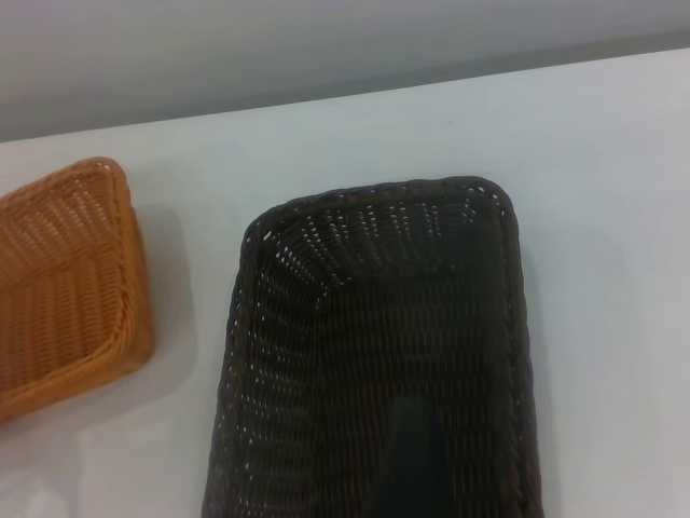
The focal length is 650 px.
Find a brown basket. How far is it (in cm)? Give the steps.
Pixel: (76, 318)
Endpoints: (77, 163), (77, 393)
Apparent size = 393 - 163 = 230 px
Physical size ≈ 21.5 cm
Depth = focal length * physical size / apparent size = 650 * 21.5 / 230 = 60.8 cm
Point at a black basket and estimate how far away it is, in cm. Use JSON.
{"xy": [377, 296], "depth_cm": 53.9}
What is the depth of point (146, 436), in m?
0.55
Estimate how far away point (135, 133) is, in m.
0.72
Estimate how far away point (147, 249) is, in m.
0.64
